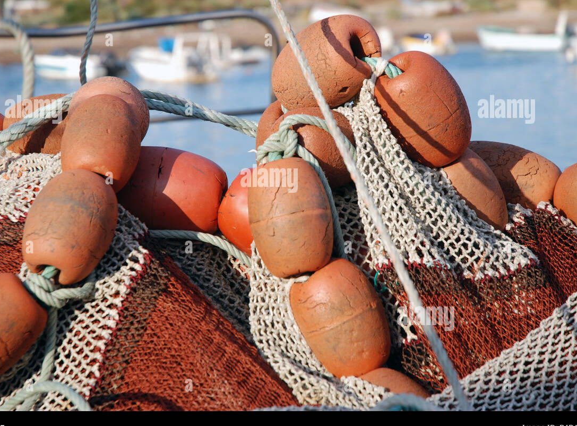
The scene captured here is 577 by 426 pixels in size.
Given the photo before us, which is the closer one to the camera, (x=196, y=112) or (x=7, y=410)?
(x=7, y=410)

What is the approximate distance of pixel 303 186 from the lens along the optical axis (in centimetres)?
187

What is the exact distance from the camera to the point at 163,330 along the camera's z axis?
74.6 inches

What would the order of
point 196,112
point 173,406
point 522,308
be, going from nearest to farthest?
point 173,406
point 522,308
point 196,112

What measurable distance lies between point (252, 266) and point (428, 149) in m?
0.75

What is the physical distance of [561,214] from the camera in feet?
8.23

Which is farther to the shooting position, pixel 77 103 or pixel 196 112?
pixel 196 112

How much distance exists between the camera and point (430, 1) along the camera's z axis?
178 ft

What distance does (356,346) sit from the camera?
1.84 meters

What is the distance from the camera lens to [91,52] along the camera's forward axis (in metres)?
28.8

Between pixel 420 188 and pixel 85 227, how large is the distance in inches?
43.2

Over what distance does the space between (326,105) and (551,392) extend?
1048 millimetres

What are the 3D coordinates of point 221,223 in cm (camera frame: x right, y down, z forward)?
(-25, 4, 228)

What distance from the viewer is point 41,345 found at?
1883 mm

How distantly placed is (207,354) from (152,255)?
0.39 m

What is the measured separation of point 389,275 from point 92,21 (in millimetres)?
1713

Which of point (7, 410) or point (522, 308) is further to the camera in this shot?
point (522, 308)

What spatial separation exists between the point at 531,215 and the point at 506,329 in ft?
1.95

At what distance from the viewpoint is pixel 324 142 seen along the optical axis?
2.09 m

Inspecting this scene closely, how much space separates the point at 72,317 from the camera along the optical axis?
1.91 meters

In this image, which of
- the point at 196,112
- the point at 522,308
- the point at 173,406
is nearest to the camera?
the point at 173,406

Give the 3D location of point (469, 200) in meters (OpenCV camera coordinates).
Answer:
(0.65, -0.05, 2.28)

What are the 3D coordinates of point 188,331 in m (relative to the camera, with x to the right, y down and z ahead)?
(-0.30, 0.36, 1.89)
